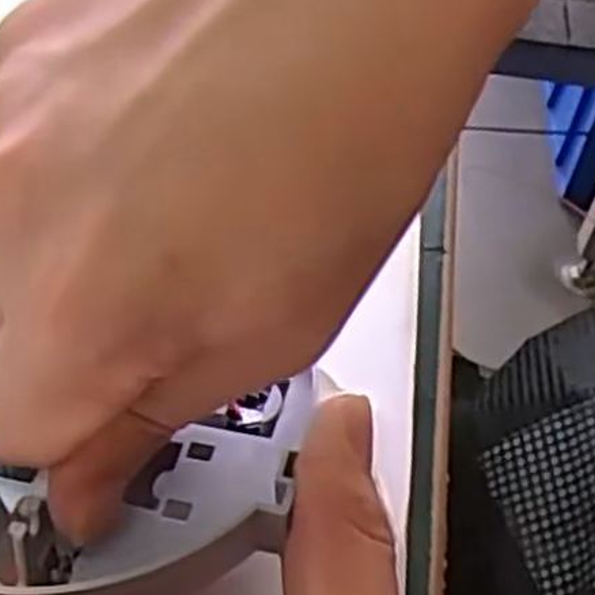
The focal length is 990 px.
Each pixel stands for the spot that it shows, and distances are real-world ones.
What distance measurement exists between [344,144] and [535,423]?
25.0 cm

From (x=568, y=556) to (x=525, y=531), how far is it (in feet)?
0.057

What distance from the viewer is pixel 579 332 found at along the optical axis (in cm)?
41.0

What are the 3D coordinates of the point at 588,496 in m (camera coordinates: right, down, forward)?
(0.103, 0.070, 0.365)

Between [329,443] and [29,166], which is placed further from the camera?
[329,443]

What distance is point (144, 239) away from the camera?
156mm

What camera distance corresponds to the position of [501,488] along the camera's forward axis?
14.89 inches

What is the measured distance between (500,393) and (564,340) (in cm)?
3.5

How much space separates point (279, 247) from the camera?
0.161 meters

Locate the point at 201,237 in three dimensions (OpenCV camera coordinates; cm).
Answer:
(-1.5, -1.0, 15.7)

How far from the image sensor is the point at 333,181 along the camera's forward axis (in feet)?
0.528

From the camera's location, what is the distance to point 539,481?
0.374 meters

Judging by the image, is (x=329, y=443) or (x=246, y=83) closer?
(x=246, y=83)

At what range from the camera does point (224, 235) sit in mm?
157

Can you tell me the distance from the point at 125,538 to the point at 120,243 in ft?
0.233

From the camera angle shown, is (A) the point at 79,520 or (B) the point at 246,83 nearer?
(B) the point at 246,83

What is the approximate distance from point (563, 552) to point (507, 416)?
54 millimetres

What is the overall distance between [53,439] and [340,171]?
0.071m

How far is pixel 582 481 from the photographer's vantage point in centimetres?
36.8

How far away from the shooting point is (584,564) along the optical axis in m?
0.353

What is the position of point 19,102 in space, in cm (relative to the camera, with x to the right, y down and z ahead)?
(-4.9, -3.5, 17.0)
